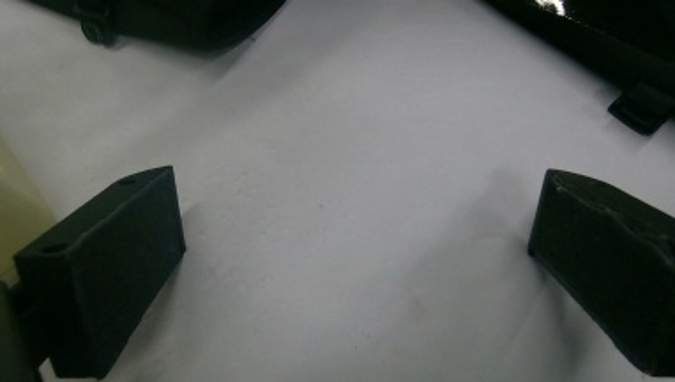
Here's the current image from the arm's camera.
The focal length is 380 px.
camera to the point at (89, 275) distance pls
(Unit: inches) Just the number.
2.3
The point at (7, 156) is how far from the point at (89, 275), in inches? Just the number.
2.7
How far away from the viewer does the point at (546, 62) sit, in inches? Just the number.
5.0
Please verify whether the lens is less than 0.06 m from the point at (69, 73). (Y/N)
N
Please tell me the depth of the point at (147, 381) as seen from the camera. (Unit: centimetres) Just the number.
8.4
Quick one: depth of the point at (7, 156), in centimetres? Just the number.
10.0
